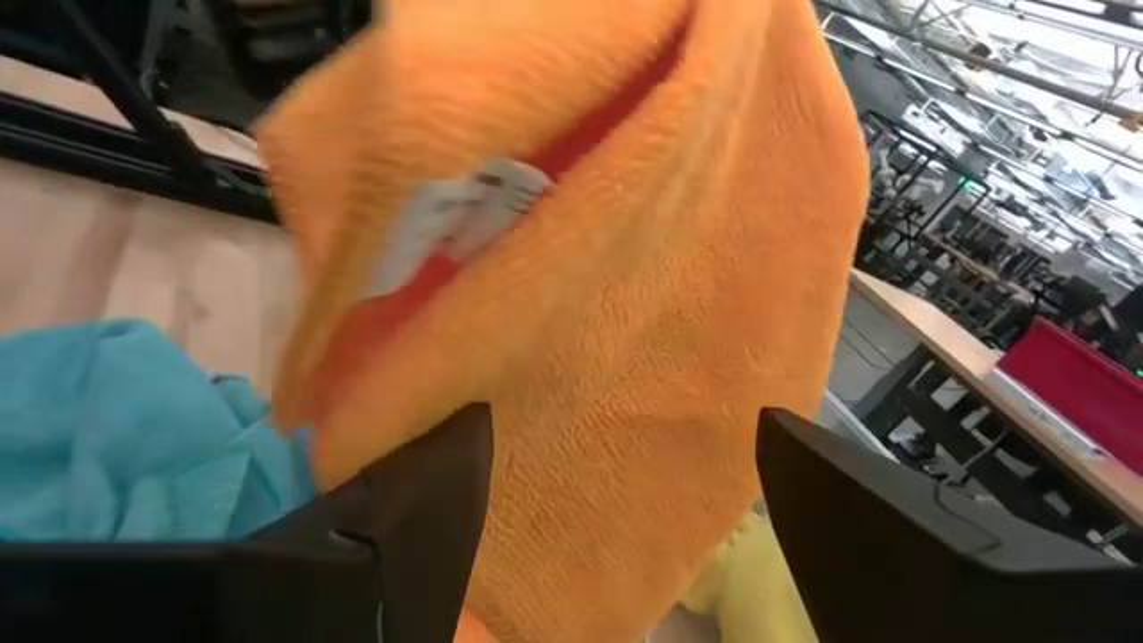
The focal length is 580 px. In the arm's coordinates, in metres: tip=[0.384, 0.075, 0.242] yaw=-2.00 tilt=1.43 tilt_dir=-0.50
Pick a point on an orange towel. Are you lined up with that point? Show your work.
Orange towel: at (636, 322)
Going straight down, the gripper lands at: (564, 524)
Offset right in the picture ≈ -0.003 m
Offset up in the picture ≈ 0.018 m
Picture right, in the arm's axes = (cos(yaw), sin(yaw)) = (cos(-2.00), sin(-2.00)) = (-0.416, -0.909)
Picture up, in the arm's axes = (-sin(yaw), cos(yaw)) = (0.909, -0.416)
Move = offset right * picture right + offset up * picture up = -0.003 * (-0.416, -0.909) + 0.018 * (0.909, -0.416) = (0.018, -0.005) m
Goal = tip + move = (0.384, 0.075) + (0.018, -0.005) = (0.402, 0.070) m
Distance to move = sqrt(0.018^2 + (-0.005)^2) = 0.019 m
Lined up (within 0.02 m)? 0.019 < 0.02, so yes
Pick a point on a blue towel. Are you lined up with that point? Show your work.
Blue towel: at (149, 458)
Going straight down, the gripper lands at: (564, 524)
Offset right in the picture ≈ -0.141 m
Offset up in the picture ≈ 0.116 m
Picture right, in the arm's axes = (cos(yaw), sin(yaw)) = (cos(-2.00), sin(-2.00)) = (-0.416, -0.909)
Picture up, in the arm's axes = (-sin(yaw), cos(yaw)) = (0.909, -0.416)
Move = offset right * picture right + offset up * picture up = -0.141 * (-0.416, -0.909) + 0.116 * (0.909, -0.416) = (0.164, 0.080) m
Goal = tip + move = (0.384, 0.075) + (0.164, 0.080) = (0.548, 0.155) m
Distance to move = sqrt(0.164^2 + 0.080^2) = 0.182 m
Lined up (within 0.02 m)? 0.182 >= 0.02, so no
